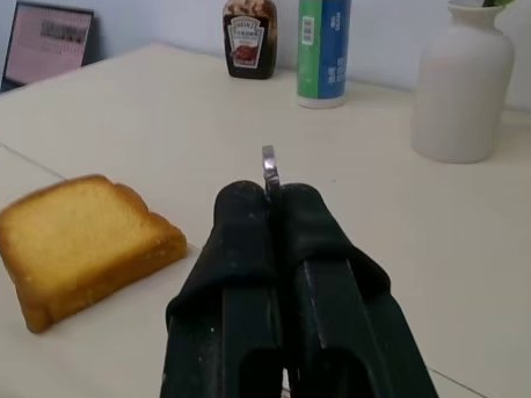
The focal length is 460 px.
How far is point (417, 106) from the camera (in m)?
0.426
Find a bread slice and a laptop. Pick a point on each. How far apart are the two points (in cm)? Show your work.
Bread slice: at (79, 238), depth: about 32.1 cm
Laptop: at (48, 43), depth: about 101.6 cm
Gap across the image: about 43.1 cm
Depth gap = 101.6 - 32.1 = 69.5 cm
Distance = sqrt(gap across the image^2 + depth gap^2) = sqrt(43.1^2 + 69.5^2) = 81.8 cm
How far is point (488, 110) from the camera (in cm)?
39.7
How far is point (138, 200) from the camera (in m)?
0.357
